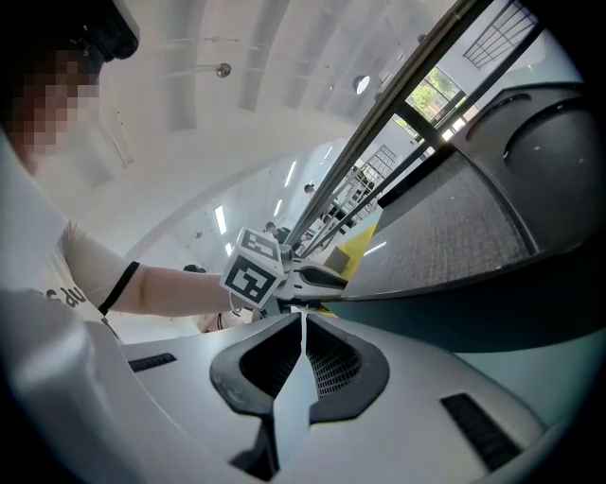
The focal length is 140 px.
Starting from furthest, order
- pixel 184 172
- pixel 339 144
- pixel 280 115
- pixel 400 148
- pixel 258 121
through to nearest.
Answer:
pixel 400 148 > pixel 339 144 > pixel 280 115 > pixel 258 121 > pixel 184 172

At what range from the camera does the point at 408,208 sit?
141 millimetres

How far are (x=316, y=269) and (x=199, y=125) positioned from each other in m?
3.194

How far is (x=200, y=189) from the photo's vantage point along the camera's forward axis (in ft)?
4.847

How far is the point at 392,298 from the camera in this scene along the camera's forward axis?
0.063 metres

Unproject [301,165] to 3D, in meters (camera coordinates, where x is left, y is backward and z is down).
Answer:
(0.081, -5.113, -2.983)

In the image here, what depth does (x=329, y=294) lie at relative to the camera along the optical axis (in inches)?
7.96

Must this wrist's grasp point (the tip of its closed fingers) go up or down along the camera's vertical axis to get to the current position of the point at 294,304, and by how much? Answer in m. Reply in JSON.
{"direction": "down", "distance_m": 0.037}

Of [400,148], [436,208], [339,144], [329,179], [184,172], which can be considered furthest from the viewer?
[400,148]

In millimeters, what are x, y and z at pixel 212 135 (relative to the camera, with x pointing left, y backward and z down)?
(1508, -1805, -1790)

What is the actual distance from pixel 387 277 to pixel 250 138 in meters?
2.957

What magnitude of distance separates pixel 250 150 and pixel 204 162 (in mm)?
771

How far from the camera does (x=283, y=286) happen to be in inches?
7.37

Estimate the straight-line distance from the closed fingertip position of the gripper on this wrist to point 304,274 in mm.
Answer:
134

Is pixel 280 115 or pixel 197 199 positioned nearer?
pixel 197 199

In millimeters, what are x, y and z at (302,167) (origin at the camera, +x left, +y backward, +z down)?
(45, -5181, -2938)

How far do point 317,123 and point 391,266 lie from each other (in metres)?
4.911

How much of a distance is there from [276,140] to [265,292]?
3076mm

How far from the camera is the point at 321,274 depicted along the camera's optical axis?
0.244 metres

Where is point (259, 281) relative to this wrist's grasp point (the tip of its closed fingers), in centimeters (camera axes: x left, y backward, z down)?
(4.4, -5.5, -0.8)

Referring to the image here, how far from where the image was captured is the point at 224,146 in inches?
72.52

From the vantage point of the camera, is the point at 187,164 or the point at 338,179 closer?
the point at 338,179

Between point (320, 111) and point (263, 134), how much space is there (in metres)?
3.327

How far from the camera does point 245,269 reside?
157mm

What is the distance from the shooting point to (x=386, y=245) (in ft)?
0.434

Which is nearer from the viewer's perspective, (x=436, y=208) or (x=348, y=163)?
(x=436, y=208)

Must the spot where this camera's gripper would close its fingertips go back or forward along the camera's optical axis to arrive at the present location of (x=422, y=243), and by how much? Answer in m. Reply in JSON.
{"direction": "back", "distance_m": 0.020}
